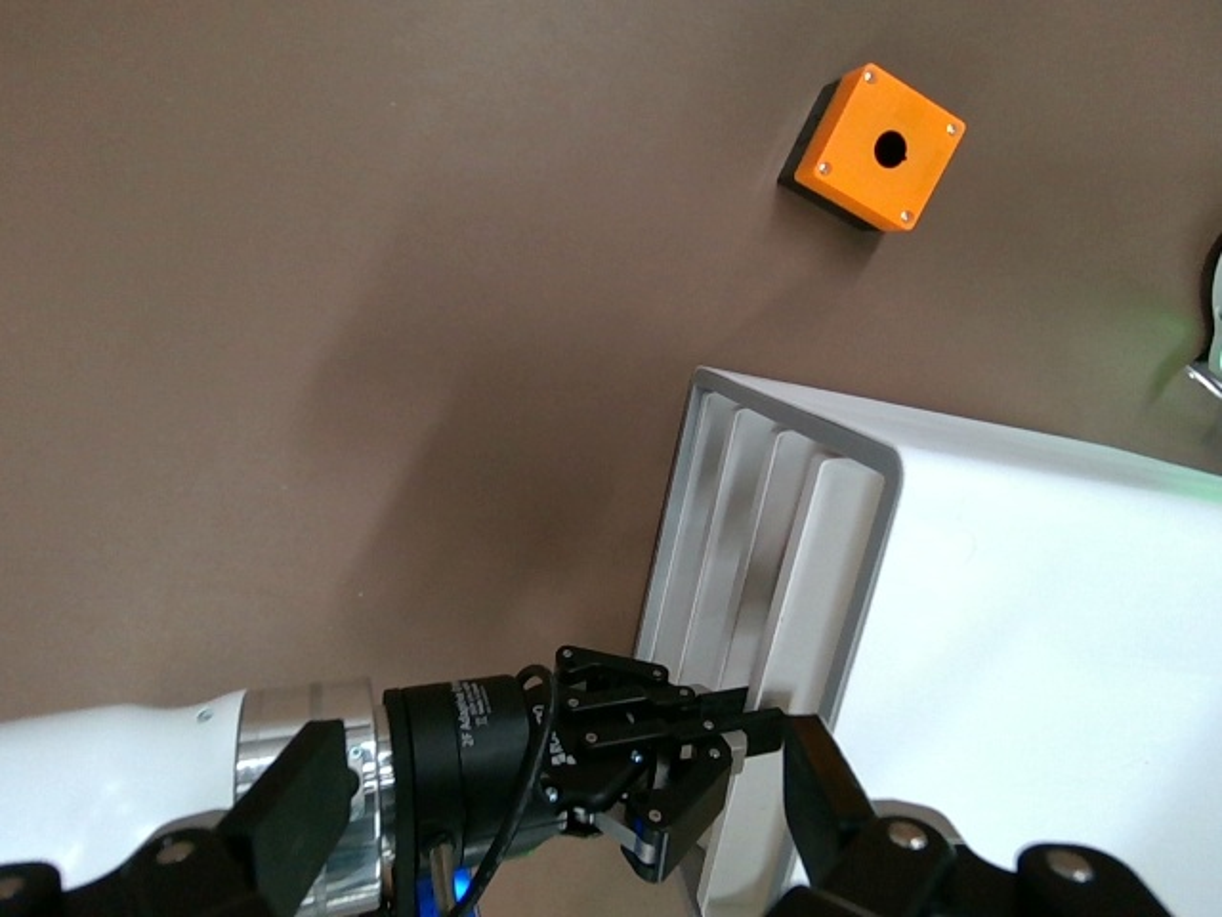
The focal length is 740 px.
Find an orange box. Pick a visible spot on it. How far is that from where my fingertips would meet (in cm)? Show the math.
Where the fingertips would meet: pixel (567, 730), depth ≈ 16.4 cm
Orange box: pixel (875, 144), depth ≈ 45.0 cm
Forward = object depth − fingertip depth = 45.0 − 16.4 = 28.6 cm
Right of the fingertips ≈ 17.0 cm
Down from the fingertips ≈ -25.4 cm
Total distance = √(forward² + right² + down²) = √(28.6² + 17.0² + (-25.4)²) = 41.9 cm
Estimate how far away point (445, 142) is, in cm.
47.0
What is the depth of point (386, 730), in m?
0.265
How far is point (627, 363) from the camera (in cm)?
52.8
